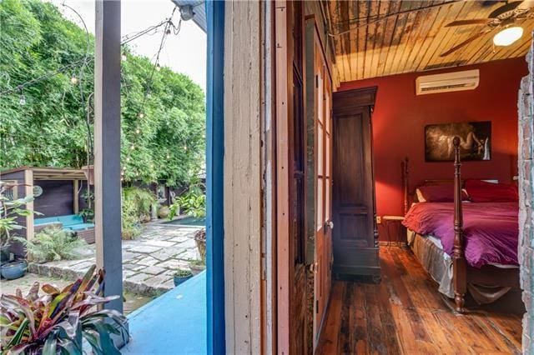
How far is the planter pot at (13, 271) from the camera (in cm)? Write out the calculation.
Edges: (0, 273), (27, 268)
Real size ≈ 8.2 cm
Size in pixels = √((27 − 0)² + (273 − 268)²) = 27 px
Focal length ≈ 260 px
Distance from the camera = focal length × real size ÷ size in pixels = 260 × 8.2 ÷ 27 = 79.0 cm
